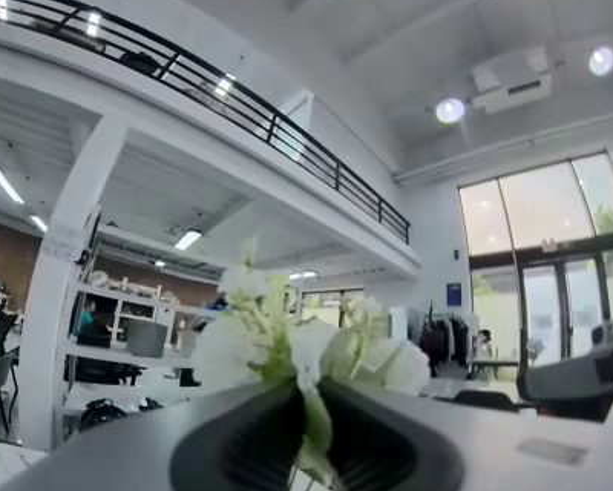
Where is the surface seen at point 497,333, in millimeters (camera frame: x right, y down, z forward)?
(3580, 1567, 3396)

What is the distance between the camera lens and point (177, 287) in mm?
5742

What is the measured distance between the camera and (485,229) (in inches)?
164.06

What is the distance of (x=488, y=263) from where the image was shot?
3.941 metres

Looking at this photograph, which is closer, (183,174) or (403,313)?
(183,174)

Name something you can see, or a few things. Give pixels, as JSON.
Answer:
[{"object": "blooms", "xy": [299, 347]}, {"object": "green stem", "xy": [316, 424]}]

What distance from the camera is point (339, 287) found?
19.306 feet

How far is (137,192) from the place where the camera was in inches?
105.80

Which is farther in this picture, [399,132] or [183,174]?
[399,132]

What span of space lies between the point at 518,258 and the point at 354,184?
3.498 m

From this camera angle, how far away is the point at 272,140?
110.74 inches

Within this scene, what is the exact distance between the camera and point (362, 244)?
3299 millimetres

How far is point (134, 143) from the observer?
62.08 inches

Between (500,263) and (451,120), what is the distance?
9.446ft

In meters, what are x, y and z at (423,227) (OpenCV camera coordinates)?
(2.663, -0.436, 4.956)

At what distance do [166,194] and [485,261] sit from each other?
564.8cm

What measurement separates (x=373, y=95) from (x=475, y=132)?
2362mm

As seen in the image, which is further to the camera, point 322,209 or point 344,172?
point 344,172
